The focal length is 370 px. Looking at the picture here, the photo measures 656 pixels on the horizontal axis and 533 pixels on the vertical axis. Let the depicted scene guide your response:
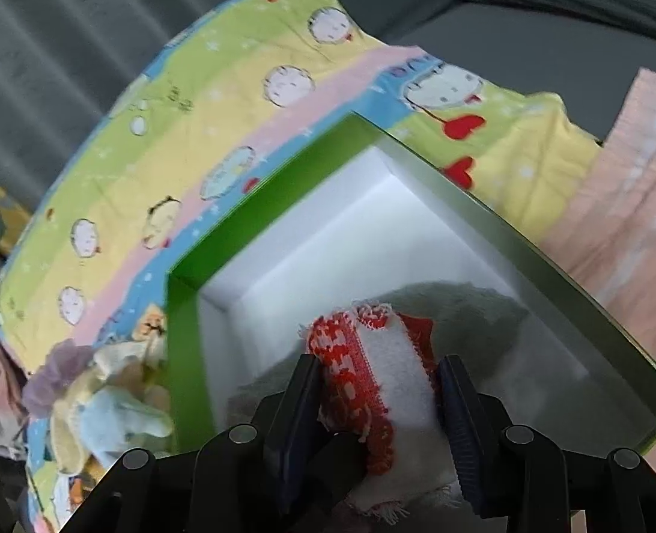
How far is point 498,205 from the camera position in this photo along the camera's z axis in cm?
23.9

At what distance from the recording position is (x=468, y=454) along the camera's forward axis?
7.6 centimetres

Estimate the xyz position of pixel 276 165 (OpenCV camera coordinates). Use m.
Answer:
(-0.064, -0.121, 0.433)

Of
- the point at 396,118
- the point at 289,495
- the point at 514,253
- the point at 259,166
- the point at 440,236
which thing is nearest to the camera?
the point at 289,495

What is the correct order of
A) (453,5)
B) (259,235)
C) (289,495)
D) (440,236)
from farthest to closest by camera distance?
(453,5), (259,235), (440,236), (289,495)

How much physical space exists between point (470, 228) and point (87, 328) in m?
0.644

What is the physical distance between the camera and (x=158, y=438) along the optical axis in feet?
0.915

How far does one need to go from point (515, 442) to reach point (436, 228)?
194 mm

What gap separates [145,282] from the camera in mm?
472

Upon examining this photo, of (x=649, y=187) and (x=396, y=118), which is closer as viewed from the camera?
(x=649, y=187)

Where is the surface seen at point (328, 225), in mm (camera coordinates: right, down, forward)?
(1, -34, 309)

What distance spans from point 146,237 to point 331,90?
1.238 ft

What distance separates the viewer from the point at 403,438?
9.8 centimetres

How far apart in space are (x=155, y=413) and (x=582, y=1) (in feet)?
2.147

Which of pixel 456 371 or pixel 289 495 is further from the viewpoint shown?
pixel 456 371

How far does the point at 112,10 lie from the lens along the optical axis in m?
0.683

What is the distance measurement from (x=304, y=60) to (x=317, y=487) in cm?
59.1

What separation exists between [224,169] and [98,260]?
30.9cm

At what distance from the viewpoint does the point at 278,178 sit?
0.274 meters

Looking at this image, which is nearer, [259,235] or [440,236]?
[440,236]

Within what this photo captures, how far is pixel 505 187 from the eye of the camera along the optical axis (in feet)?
0.791

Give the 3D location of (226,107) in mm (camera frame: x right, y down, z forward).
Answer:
(-170, -253, 544)

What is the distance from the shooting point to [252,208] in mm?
281
